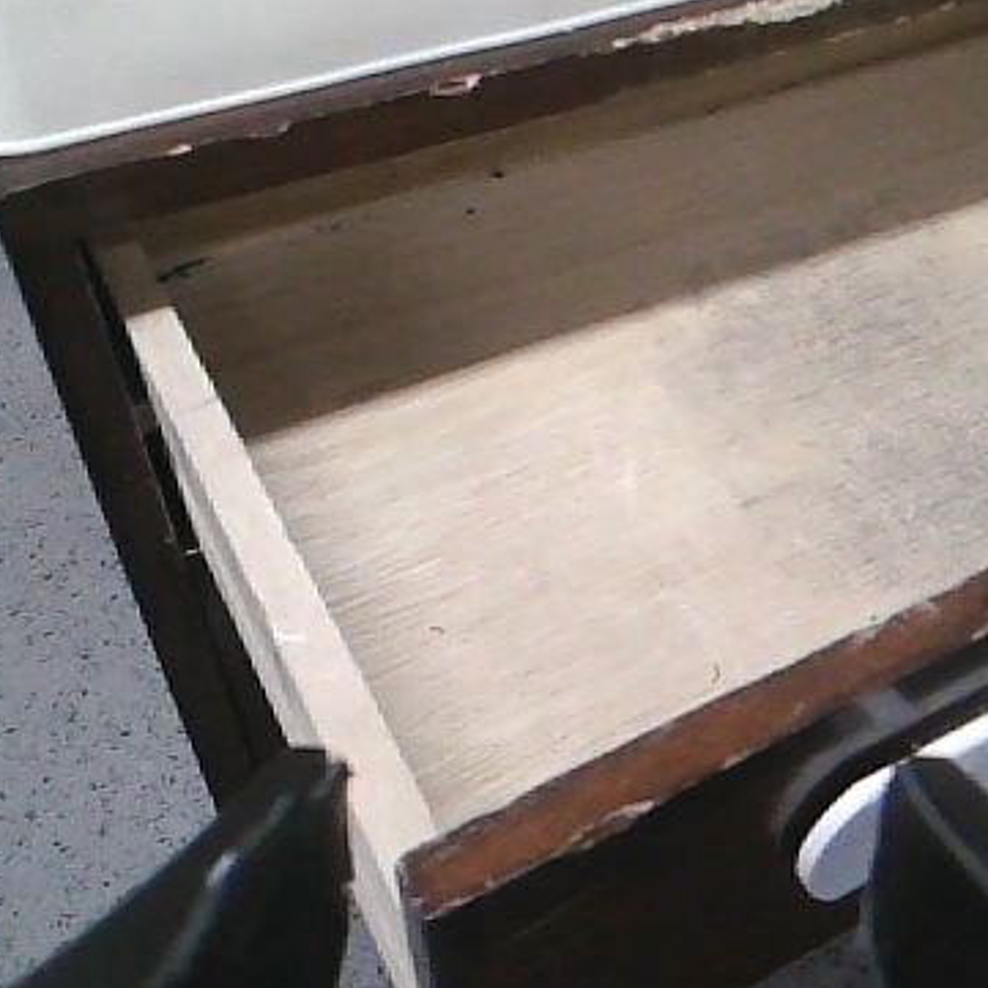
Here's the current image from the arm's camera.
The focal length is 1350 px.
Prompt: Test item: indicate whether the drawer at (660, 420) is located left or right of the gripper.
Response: Right

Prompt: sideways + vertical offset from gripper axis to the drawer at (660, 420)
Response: 1.3 centimetres right, 2.7 centimetres down

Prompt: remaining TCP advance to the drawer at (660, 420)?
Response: 19.5 centimetres

